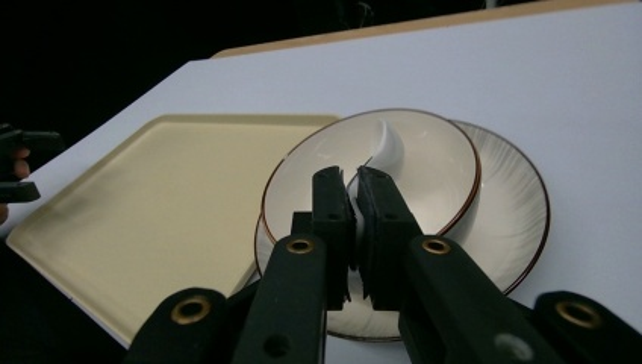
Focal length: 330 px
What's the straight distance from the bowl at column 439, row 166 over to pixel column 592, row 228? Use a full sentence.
The distance of the bowl at column 439, row 166 from pixel column 592, row 228 is about 4.2 inches.
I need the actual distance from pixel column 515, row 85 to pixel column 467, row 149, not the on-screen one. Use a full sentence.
The distance from pixel column 515, row 85 to pixel column 467, row 149 is 7.9 inches.
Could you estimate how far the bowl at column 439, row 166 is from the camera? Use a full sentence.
The bowl at column 439, row 166 appears at a camera distance of 6.9 inches.
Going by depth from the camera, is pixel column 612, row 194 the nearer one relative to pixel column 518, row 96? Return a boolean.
True
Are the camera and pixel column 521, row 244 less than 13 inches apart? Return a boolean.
True
